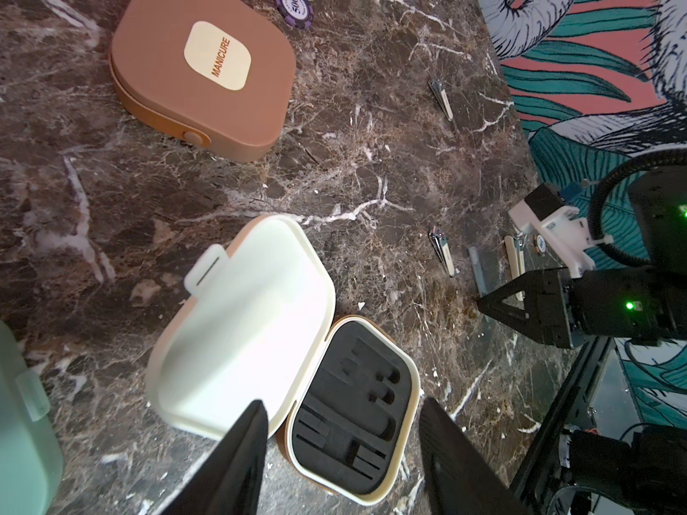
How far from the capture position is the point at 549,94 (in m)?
0.53

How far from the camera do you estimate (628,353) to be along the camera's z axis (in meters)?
0.58

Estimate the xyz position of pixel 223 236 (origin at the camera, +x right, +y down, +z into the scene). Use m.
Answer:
(-0.086, -0.014, 0.205)

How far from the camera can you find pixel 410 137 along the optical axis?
0.34 m

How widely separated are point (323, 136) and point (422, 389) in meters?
0.25

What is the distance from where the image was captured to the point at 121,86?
166 mm

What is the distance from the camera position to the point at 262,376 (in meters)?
0.17

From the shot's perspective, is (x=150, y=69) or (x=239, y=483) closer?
(x=239, y=483)

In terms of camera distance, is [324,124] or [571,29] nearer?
[324,124]

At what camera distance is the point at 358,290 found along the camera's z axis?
0.26 meters

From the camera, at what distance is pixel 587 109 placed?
0.50m

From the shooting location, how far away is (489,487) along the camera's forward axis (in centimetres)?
6.2

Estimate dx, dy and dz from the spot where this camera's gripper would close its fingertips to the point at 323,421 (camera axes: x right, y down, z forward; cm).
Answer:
(-1.4, 6.4, 11.8)

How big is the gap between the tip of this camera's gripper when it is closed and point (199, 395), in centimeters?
8.0

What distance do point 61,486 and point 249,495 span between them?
0.14m

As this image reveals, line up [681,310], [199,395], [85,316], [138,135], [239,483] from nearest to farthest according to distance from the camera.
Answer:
[239,483]
[199,395]
[85,316]
[138,135]
[681,310]

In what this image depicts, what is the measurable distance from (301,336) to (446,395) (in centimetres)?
18.9

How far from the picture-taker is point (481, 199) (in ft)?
1.33

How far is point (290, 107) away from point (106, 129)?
135mm

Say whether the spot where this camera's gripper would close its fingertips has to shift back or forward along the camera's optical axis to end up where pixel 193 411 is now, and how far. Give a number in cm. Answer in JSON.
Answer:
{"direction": "forward", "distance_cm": 3.9}

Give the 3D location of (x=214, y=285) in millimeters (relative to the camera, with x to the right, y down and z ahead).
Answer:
(-57, 11, 127)

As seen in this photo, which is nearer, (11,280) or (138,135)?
(11,280)

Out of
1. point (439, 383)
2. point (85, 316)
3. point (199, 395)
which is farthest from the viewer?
point (439, 383)

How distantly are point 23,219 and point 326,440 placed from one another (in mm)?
221

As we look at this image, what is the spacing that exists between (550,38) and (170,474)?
0.75 metres

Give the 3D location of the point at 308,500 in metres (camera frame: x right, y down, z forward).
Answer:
(-0.025, 0.163, 0.212)

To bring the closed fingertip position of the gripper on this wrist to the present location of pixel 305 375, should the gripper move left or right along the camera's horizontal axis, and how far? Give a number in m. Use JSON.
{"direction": "left", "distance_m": 0.027}
